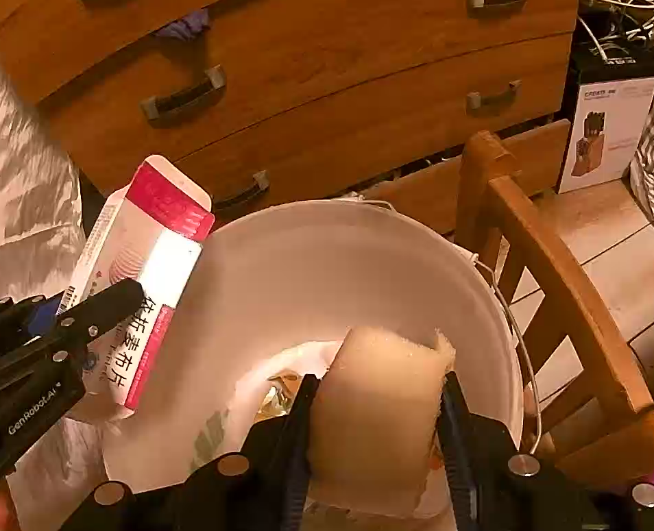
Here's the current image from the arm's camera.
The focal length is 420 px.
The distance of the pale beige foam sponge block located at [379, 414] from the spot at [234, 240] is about 201 millimetres.
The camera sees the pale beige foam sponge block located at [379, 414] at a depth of 97 millimetres.
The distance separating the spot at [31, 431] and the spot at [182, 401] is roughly 198 millimetres.
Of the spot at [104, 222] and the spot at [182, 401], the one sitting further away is the spot at [182, 401].
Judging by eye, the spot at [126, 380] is 197 millimetres from the camera.
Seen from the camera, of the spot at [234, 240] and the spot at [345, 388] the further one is the spot at [234, 240].
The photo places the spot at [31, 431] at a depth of 107 millimetres.
